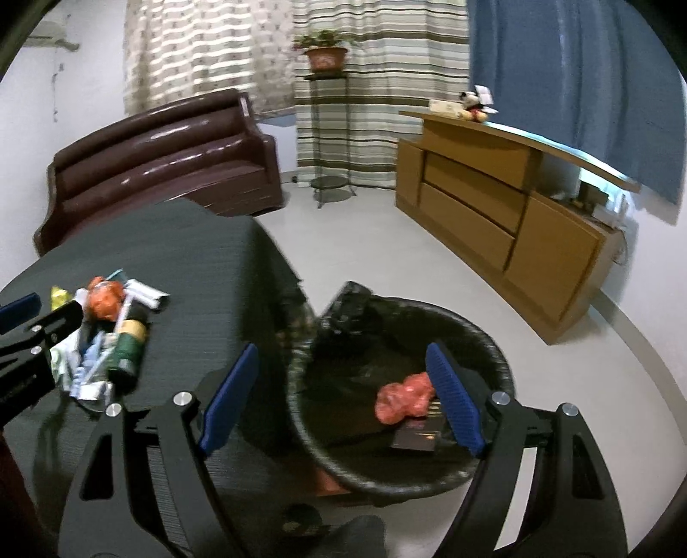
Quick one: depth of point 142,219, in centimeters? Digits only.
40.2

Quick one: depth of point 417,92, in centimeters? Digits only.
144.3

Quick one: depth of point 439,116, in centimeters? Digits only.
95.9

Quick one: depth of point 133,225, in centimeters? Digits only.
38.2

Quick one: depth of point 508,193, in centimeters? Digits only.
82.1

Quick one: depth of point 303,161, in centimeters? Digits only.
204.8

